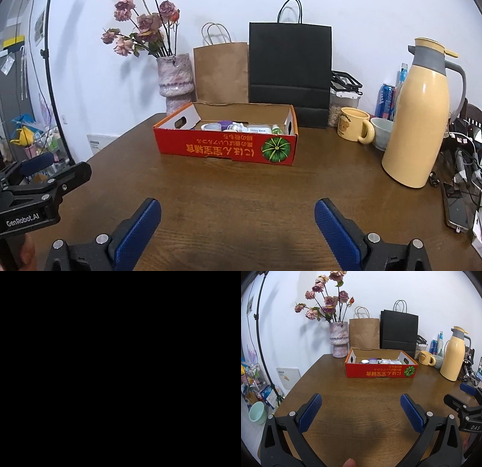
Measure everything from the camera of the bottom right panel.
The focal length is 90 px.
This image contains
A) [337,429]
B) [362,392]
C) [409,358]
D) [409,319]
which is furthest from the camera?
[409,319]

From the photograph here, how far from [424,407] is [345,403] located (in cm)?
26.2

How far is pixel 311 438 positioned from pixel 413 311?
886 mm

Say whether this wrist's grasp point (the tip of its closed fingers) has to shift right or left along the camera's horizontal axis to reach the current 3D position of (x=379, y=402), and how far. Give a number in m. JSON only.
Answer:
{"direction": "right", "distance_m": 0.060}

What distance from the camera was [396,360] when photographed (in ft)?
1.510

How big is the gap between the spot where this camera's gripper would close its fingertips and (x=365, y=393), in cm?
19.3

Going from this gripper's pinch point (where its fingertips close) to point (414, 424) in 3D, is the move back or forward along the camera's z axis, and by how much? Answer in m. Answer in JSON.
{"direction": "back", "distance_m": 0.067}

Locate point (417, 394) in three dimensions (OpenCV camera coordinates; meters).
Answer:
(0.214, 0.104, 0.294)

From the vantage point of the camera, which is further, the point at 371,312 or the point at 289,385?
the point at 289,385

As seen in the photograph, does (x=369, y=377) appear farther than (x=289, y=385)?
No

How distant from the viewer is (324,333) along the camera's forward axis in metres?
0.642

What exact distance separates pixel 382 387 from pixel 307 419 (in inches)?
12.10

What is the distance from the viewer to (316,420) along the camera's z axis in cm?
20.5

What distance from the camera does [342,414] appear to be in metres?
0.232

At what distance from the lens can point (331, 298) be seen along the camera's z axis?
1.168ft

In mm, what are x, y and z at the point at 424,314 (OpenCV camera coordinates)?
(520, -428, 536)

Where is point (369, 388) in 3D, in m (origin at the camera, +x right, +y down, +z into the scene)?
(0.033, 0.081, 0.338)

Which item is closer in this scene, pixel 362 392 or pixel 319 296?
pixel 362 392

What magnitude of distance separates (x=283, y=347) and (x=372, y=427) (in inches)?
39.50

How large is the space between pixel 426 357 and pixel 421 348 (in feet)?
0.318

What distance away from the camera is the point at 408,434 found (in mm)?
164

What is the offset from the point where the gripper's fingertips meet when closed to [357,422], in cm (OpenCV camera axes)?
(-0.9, 11.0, 7.9)

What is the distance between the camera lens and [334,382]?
369mm

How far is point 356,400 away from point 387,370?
18.1cm

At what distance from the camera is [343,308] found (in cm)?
55.7

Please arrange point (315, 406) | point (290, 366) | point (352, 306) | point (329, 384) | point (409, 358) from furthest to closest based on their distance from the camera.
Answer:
point (290, 366) > point (352, 306) > point (409, 358) > point (329, 384) > point (315, 406)

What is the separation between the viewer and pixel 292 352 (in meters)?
0.706
